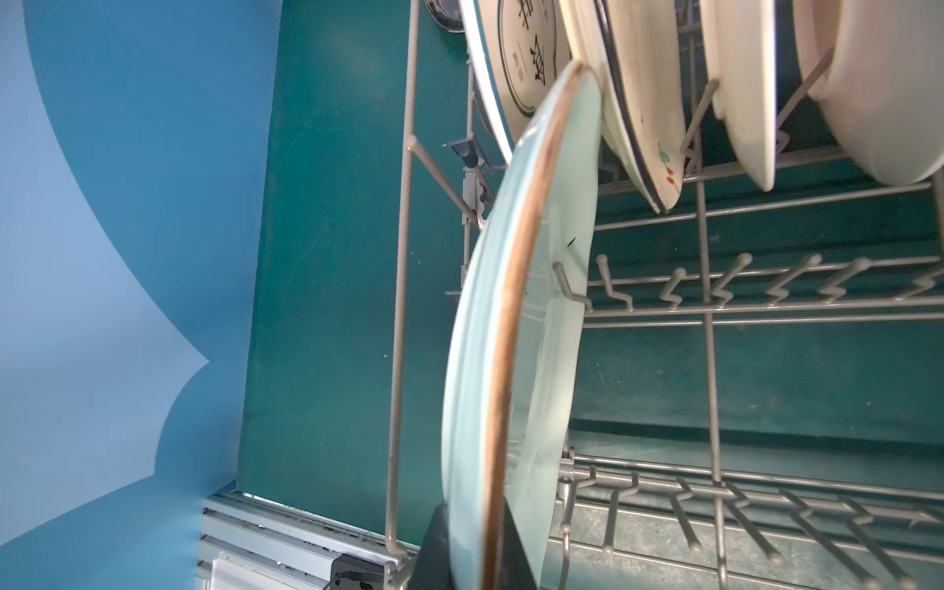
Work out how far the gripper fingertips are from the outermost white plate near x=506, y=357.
0.054 meters

